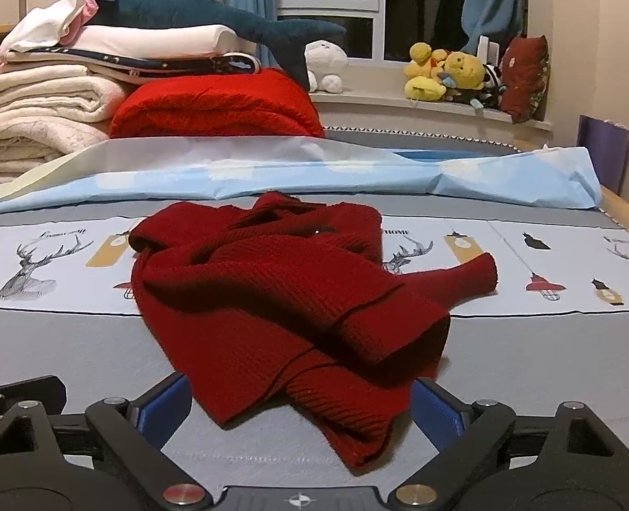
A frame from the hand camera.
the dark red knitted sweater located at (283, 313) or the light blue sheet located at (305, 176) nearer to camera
dark red knitted sweater
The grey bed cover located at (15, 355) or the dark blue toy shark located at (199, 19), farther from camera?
dark blue toy shark
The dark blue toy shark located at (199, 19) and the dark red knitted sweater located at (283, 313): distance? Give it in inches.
42.1
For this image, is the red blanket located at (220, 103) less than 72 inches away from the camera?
Yep
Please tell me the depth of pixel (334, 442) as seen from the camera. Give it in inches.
12.4
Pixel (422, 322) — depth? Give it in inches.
14.4
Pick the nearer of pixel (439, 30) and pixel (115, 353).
pixel (115, 353)
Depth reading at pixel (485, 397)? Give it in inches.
14.4
